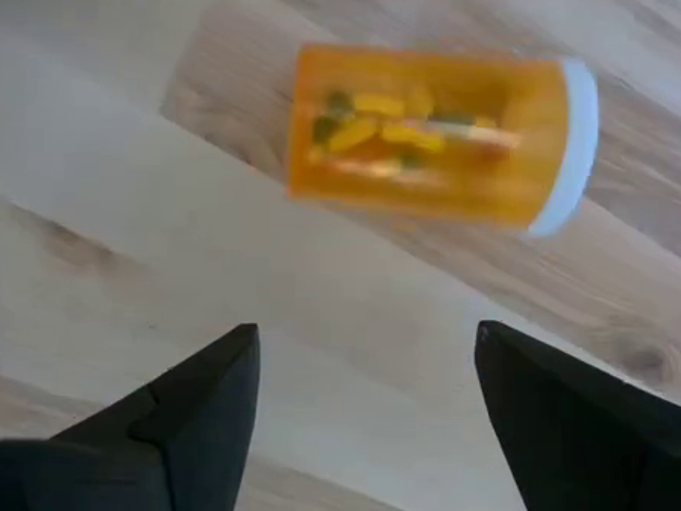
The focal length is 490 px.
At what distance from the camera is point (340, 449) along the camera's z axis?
179 millimetres

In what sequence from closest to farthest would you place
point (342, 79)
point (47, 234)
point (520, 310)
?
point (342, 79) → point (47, 234) → point (520, 310)

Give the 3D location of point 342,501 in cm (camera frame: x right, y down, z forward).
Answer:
(0.0, 9.4, 18.5)

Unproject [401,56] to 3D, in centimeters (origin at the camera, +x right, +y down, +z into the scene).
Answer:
(1.5, -5.1, 12.6)

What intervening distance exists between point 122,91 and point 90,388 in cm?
9.8

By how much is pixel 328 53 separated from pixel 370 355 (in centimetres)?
9.7

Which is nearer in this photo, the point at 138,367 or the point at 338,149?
the point at 338,149

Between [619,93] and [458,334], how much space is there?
3.55 inches

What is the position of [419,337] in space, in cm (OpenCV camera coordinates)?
(2.7, 2.8, 16.9)

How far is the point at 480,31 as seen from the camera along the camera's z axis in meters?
0.143

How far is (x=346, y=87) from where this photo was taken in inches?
4.74

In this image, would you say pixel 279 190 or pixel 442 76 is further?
pixel 279 190

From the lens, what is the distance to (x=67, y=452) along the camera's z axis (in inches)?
1.55

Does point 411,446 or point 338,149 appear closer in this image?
point 338,149

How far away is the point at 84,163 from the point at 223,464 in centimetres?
10.5

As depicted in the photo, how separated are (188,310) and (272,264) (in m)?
0.031

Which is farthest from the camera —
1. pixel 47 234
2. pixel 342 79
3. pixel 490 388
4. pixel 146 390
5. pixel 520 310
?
pixel 520 310

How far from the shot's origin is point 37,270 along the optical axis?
0.150 meters

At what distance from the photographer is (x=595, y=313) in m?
0.173

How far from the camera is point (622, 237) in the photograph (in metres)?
0.166

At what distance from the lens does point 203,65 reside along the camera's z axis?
0.138m

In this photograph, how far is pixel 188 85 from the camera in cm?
13.9

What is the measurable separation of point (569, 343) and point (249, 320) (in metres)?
0.112
